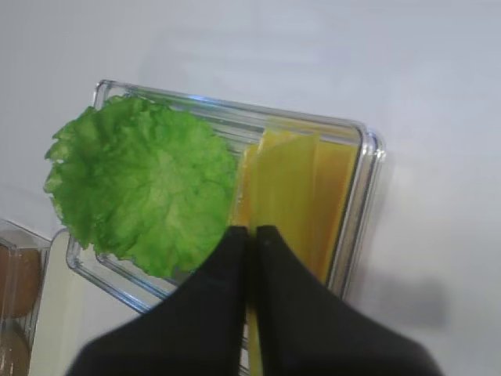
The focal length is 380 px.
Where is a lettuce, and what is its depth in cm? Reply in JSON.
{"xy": [139, 182], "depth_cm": 27.9}
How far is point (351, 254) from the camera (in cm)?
23.3
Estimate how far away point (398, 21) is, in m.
0.23
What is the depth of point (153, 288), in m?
0.27
